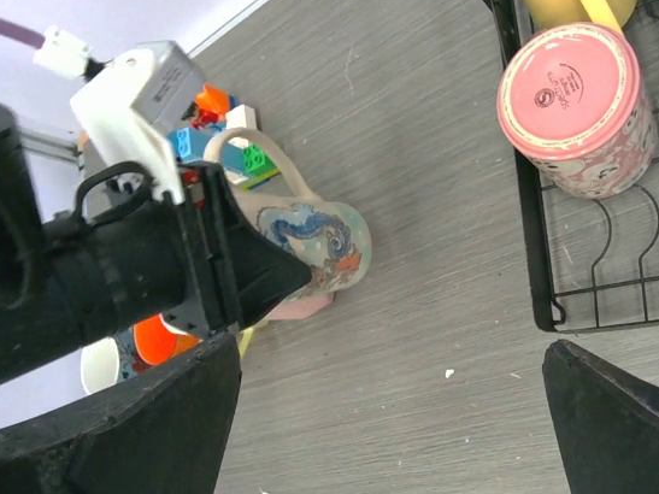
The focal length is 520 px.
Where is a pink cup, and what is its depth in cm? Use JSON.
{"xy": [571, 104], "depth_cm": 31.2}
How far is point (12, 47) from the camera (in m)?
0.701
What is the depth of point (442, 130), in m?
0.517
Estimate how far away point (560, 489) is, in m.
0.432
